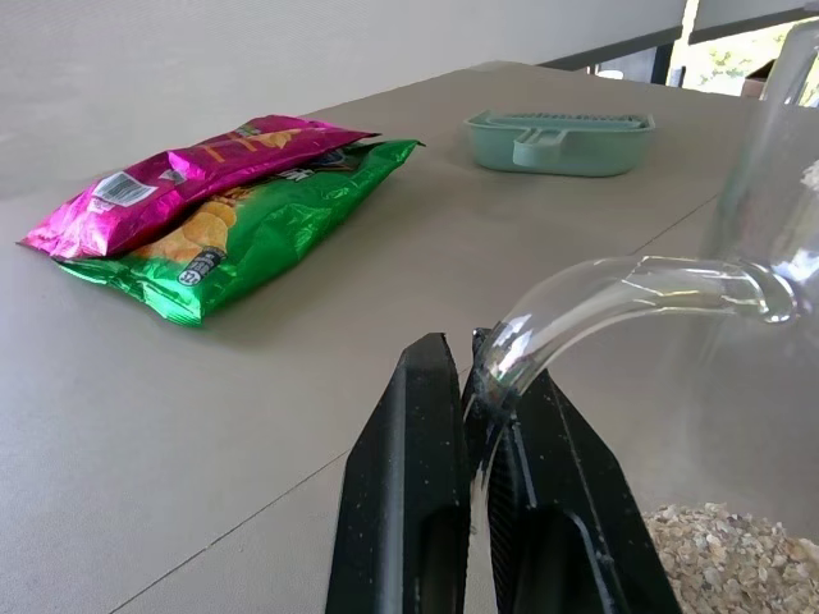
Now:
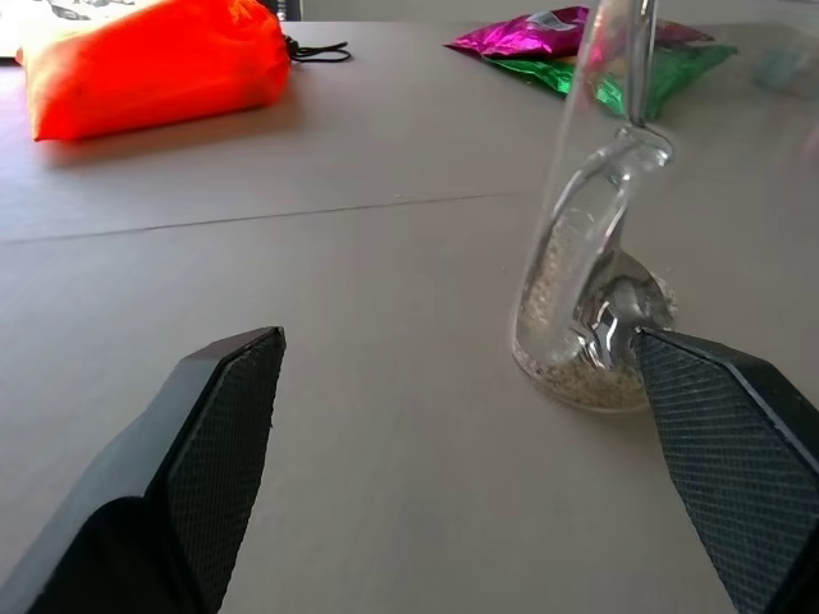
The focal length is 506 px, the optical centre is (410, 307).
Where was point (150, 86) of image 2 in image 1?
out of view
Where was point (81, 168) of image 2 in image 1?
out of view
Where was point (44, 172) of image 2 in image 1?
out of view
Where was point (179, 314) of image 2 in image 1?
out of view
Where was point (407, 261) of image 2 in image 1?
out of view
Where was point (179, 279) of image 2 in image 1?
out of view
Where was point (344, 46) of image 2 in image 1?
out of view
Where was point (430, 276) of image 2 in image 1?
out of view
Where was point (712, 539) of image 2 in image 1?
on the gripper
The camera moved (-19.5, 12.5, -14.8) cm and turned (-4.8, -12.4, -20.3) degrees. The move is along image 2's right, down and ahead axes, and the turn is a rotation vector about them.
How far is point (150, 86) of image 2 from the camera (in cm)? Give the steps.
In image 1: out of view, so can't triangulate
Depth ≈ 28.4 cm
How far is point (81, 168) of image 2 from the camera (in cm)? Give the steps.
In image 1: out of view, so can't triangulate
Depth ≈ 26.4 cm
